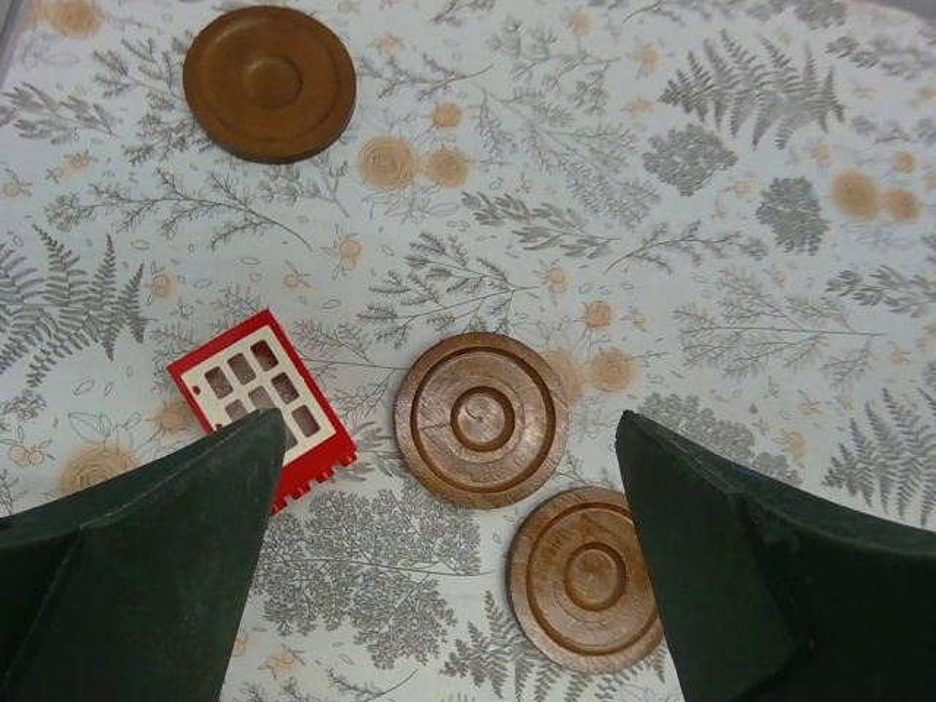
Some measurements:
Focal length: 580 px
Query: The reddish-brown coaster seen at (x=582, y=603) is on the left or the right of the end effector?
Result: right
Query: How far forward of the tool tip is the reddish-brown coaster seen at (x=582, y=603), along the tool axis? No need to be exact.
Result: 1 inch
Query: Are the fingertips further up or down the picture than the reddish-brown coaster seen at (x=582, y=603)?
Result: up
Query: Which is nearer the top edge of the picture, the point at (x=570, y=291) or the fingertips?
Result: the point at (x=570, y=291)
